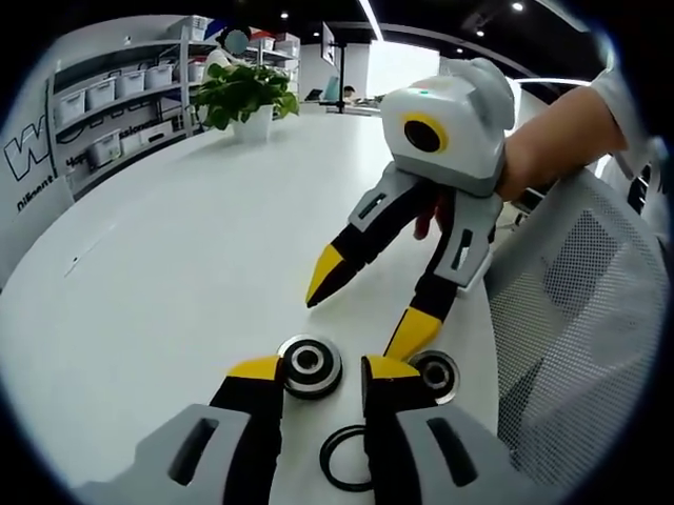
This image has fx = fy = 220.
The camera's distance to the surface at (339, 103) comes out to 165.6 centimetres.
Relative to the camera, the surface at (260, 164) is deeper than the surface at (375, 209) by 29.2 centimetres.
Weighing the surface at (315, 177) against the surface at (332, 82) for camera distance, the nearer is the surface at (315, 177).
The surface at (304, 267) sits 21.5 centimetres from the camera.
